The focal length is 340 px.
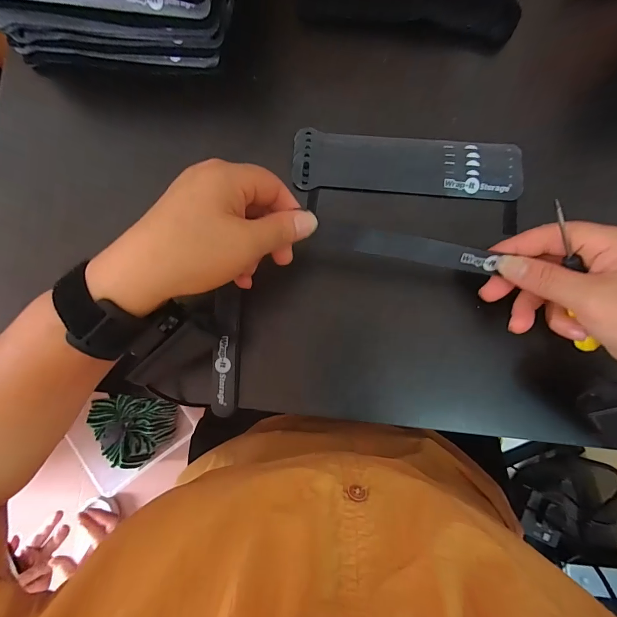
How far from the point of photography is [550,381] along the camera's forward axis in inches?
11.62

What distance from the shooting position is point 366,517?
21.8 cm

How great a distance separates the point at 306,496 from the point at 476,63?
405 millimetres

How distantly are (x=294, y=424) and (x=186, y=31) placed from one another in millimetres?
372

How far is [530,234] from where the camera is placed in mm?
246

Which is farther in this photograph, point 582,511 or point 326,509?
point 582,511

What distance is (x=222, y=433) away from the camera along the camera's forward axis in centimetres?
42.3

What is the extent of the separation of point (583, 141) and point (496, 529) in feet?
1.352

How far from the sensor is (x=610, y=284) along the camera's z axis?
20.9 centimetres

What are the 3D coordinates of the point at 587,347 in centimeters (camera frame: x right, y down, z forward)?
(21.8, 3.1, 26.7)

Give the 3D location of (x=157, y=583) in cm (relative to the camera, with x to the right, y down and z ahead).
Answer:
(-8.0, 14.5, 18.0)

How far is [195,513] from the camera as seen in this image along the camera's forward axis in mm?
219

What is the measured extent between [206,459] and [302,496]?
172mm

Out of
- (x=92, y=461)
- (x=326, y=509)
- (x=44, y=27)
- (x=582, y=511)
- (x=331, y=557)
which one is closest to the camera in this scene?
(x=331, y=557)

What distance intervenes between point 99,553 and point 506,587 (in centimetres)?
23.7

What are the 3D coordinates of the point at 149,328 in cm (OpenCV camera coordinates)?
(-10.4, 1.3, 22.4)

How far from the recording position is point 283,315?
1.193 feet

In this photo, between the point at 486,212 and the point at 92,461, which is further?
the point at 92,461

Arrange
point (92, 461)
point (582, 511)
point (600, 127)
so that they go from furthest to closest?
point (92, 461), point (582, 511), point (600, 127)

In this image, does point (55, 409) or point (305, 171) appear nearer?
point (55, 409)

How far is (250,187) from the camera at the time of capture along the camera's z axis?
8.56 inches

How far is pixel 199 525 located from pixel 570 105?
1.766 ft

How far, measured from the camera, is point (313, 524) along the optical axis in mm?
208
